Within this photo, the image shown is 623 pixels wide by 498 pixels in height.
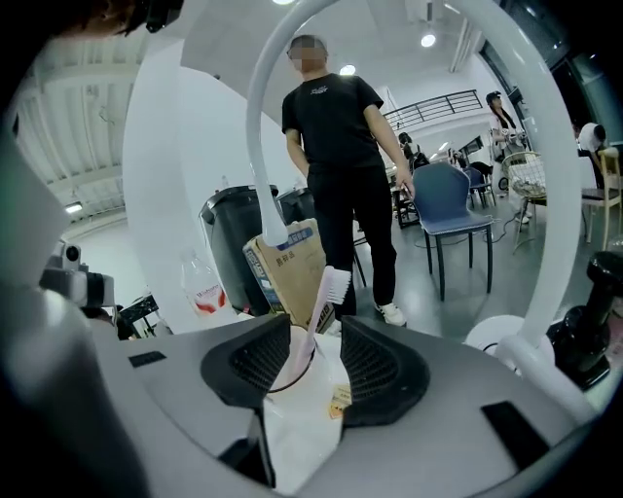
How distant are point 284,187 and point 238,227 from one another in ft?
5.443

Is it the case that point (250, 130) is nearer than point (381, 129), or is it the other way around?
point (250, 130)

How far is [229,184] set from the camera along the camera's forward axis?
1.270m

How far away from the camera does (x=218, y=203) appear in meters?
0.780

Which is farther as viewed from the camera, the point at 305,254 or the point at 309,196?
the point at 309,196

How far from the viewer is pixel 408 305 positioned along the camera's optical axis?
0.802 metres

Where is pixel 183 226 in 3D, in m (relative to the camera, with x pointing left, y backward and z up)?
(0.468, -0.431, 0.072)

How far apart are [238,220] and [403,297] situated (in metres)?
1.189

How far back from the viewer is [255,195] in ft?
3.106

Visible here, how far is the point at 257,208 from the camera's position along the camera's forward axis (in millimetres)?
942

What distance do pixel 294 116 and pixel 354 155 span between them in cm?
40.5

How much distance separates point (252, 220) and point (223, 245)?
24.0 centimetres

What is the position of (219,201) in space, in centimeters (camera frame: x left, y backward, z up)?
(55.5, -77.4, 26.4)

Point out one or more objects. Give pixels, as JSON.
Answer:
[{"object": "clear cup", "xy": [289, 374]}]

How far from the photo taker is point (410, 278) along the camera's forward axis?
1055mm

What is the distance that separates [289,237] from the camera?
0.874 metres

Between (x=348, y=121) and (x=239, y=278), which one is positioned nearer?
(x=348, y=121)

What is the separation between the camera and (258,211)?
3.093 ft
